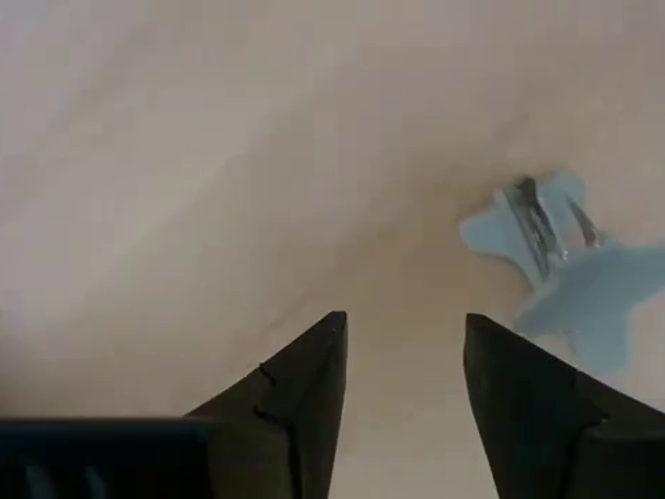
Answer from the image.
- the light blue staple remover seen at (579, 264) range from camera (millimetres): 125
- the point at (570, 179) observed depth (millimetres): 125
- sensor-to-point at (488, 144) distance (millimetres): 128
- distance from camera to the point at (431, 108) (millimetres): 129
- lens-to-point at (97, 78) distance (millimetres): 144
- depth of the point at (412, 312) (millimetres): 138
